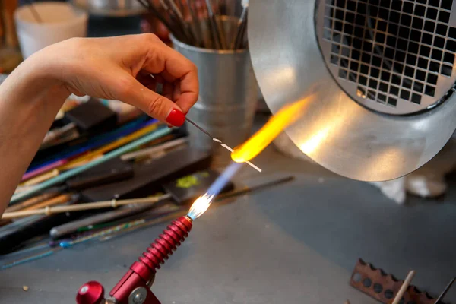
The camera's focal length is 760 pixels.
The scene depth at the metal container at <221, 95> is 0.810 m.
End to end, the metal container at <221, 95> spans about 0.156 m.
In the real scene, the metal tool at <220, 142> and the metal container at <221, 95> are separated by 0.187 m, point to point.
The distance from the camera to the metal tool at <220, 142> is 0.630 m.
